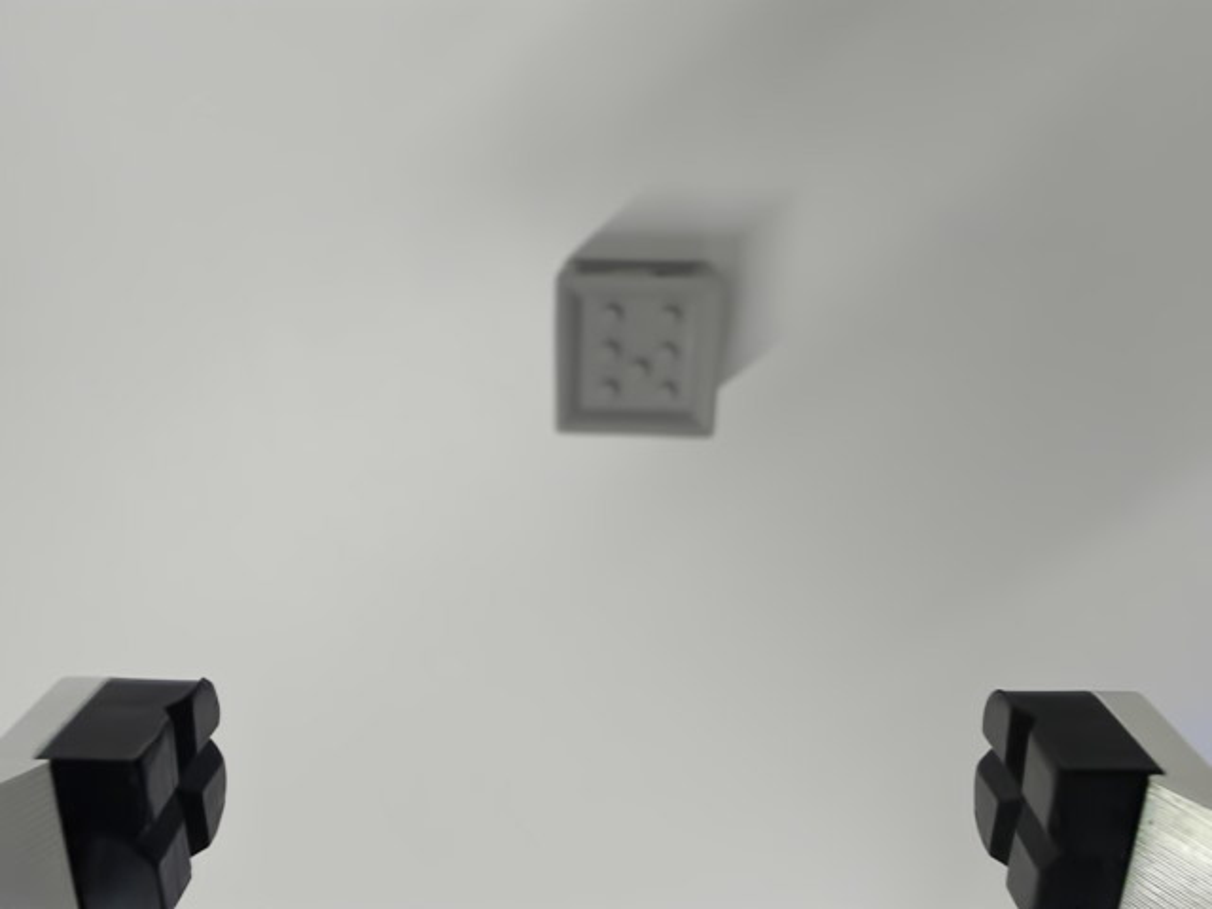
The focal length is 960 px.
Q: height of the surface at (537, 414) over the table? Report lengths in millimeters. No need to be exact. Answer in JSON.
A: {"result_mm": 0}
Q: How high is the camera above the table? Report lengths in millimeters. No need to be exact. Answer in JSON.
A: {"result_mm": 363}
